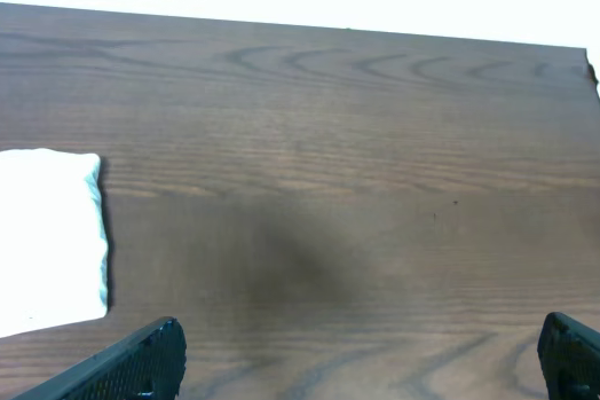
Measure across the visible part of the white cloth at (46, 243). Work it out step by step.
True size ≈ 17.0 cm
Opposite edges: (46, 149), (46, 327)
Size in the image = 327 − 149 = 178 px
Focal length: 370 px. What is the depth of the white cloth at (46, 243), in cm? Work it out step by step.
Distance = focal length × true size ÷ size in the image = 370 × 17.0 ÷ 178 = 35.3 cm
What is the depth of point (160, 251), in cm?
37.3
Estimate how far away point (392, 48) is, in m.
0.639
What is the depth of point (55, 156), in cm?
36.4
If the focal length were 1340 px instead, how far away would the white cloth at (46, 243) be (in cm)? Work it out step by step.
Distance = focal length × true size ÷ size in the image = 1340 × 17.0 ÷ 178 = 128.0 cm
